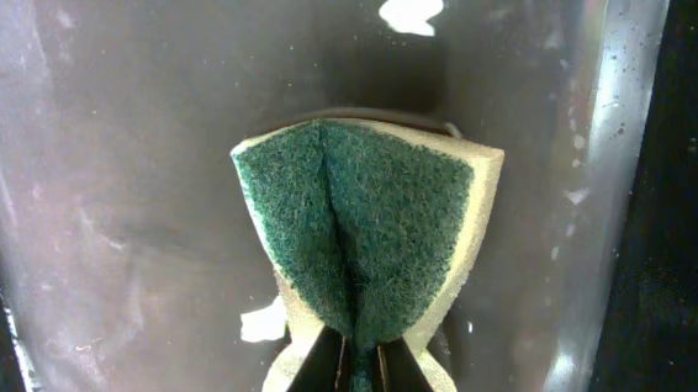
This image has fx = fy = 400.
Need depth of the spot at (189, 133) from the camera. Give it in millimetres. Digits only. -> 103
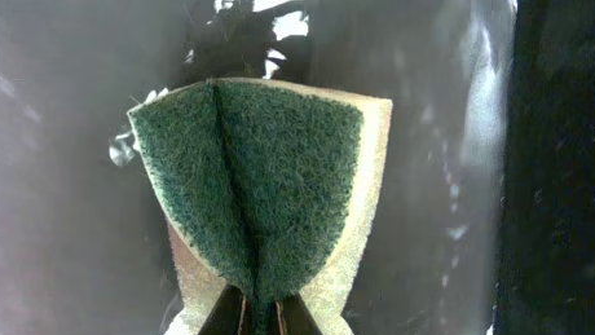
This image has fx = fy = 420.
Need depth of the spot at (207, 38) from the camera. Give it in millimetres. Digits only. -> 115
